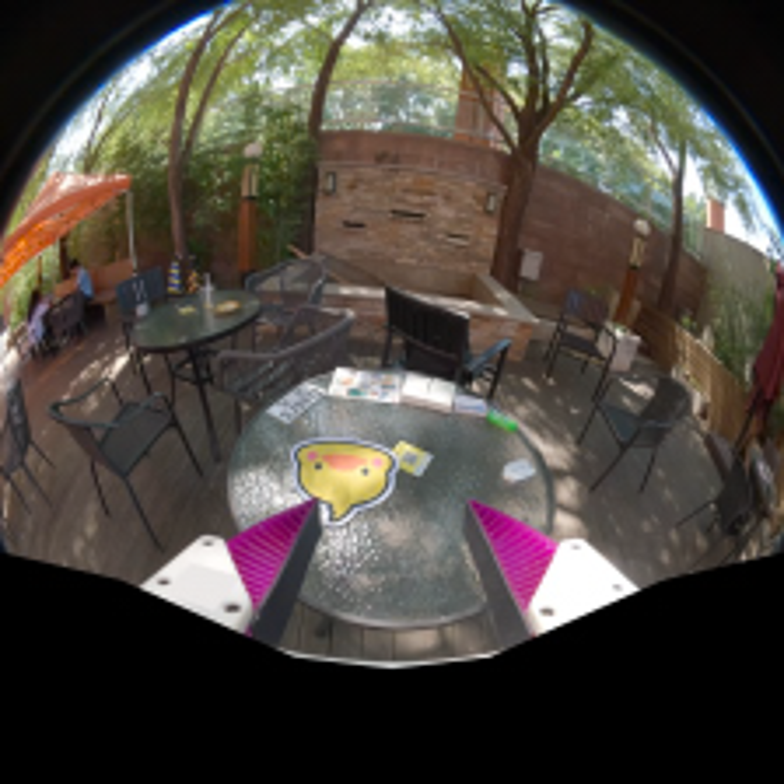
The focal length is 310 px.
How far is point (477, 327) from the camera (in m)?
2.67
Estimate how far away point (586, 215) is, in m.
3.56
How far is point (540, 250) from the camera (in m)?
4.05
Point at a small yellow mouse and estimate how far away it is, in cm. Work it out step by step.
Location: (344, 470)
Edges: (299, 481), (393, 481)
Size in the image = 393 - 299 = 94 px
True size ≈ 20.6 cm
Depth = focal length × true size / size in the image = 310 × 20.6 / 94 = 67.9 cm
